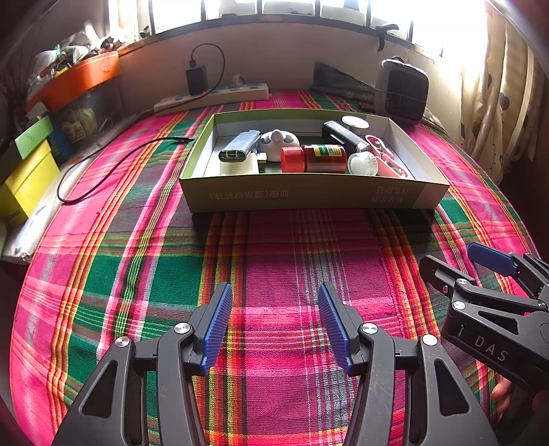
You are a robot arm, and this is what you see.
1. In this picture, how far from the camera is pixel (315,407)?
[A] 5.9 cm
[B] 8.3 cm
B
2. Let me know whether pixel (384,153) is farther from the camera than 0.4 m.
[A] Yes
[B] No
B
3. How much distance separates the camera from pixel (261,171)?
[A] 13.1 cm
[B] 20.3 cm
B
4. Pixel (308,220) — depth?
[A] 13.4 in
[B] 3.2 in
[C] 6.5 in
C
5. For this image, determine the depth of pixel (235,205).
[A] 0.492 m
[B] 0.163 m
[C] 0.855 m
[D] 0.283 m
B
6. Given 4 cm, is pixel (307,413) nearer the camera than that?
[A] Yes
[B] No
B
